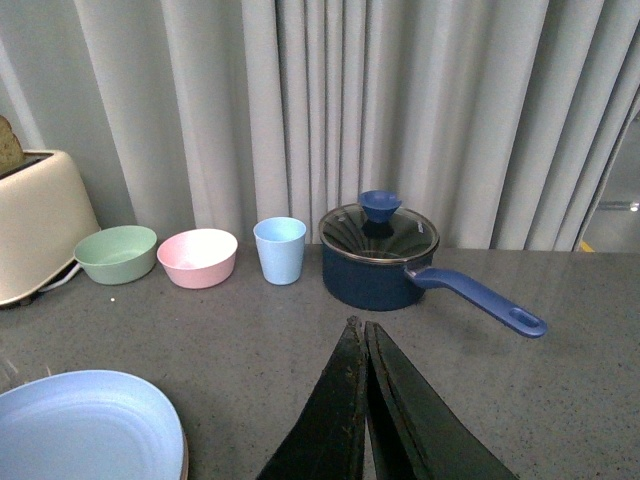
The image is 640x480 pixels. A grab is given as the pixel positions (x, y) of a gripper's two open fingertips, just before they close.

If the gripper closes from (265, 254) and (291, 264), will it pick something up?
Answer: No

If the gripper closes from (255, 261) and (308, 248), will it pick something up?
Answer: Yes

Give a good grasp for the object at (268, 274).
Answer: [[250, 259], [312, 255]]

